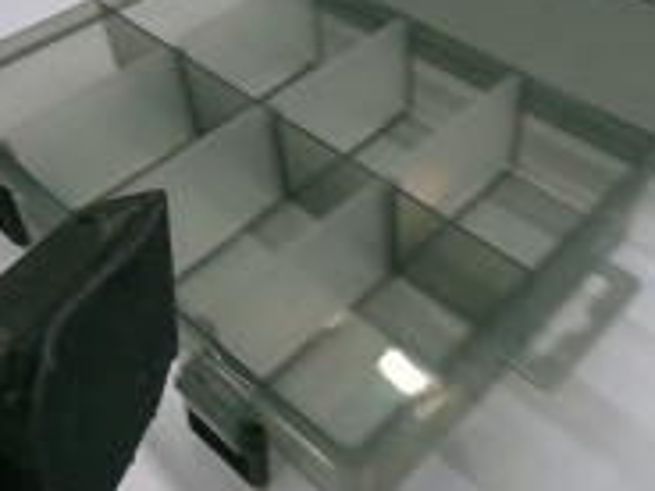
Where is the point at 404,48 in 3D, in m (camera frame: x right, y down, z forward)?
(0.027, -0.069, 0.265)

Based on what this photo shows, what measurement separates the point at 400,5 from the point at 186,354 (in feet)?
0.649

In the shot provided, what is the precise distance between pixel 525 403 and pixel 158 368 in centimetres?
14.3

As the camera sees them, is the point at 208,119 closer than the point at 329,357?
No

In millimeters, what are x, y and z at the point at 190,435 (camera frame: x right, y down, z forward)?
(-36, 50, 213)

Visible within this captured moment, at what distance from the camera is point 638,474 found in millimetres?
194

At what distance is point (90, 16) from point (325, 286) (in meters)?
0.146

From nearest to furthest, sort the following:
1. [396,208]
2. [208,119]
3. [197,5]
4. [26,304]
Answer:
[26,304] < [396,208] < [208,119] < [197,5]

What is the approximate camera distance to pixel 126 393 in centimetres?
8.3

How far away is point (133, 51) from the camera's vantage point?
0.938 feet

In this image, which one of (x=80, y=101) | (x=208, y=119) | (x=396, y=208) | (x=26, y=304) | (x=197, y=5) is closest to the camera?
(x=26, y=304)

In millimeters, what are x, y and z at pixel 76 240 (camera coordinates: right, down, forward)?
(-26, -1, 83)

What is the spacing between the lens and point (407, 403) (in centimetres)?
16.7

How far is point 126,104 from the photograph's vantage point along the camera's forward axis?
0.259 metres

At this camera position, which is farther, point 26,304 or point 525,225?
point 525,225

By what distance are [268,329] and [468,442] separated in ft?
0.197

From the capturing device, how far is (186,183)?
22.6cm

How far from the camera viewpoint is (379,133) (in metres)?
0.284

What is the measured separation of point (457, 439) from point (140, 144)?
14.7cm

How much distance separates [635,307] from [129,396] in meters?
0.183

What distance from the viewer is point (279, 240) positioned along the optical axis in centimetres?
25.3

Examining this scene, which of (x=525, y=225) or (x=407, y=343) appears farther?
(x=525, y=225)

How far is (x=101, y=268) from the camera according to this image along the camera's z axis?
77mm
